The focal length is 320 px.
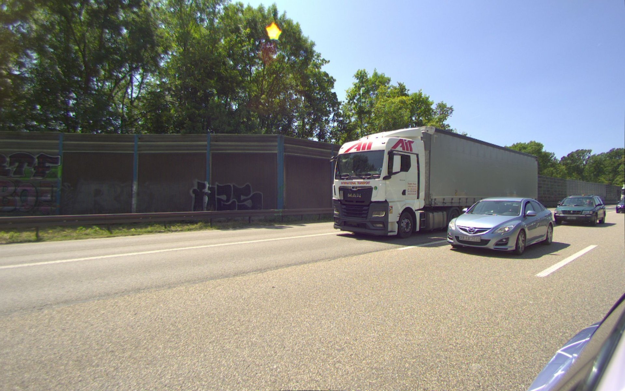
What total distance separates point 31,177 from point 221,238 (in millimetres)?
14007

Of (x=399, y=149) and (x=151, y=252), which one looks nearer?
(x=151, y=252)

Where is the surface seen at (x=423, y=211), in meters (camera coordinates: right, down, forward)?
(4.24, 0.69, 11.93)

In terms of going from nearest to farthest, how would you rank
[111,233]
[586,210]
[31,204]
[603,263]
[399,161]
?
[603,263] → [399,161] → [111,233] → [586,210] → [31,204]

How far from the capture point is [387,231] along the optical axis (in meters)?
10.6

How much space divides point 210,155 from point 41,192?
9.15 m

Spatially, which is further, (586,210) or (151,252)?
(586,210)

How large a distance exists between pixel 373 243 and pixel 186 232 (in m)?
7.26

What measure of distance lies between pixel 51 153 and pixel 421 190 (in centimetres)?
1923

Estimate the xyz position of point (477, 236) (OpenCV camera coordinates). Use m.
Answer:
(4.34, 1.09, 8.29)

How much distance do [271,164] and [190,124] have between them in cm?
518

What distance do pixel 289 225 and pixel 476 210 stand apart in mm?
8454

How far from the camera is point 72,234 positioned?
11.2m

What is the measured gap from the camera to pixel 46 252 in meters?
8.19

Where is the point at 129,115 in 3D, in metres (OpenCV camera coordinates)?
(-13.67, -5.63, 24.67)

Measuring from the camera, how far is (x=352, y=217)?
37.8 feet

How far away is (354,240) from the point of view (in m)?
10.6

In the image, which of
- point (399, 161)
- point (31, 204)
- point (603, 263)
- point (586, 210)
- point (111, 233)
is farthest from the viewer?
point (31, 204)

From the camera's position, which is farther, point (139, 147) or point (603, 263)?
point (139, 147)

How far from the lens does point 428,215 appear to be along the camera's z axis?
12.5 meters

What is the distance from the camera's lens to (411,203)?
11.5m

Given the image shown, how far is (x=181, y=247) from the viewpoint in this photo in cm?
909

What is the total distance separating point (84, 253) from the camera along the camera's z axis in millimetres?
7967
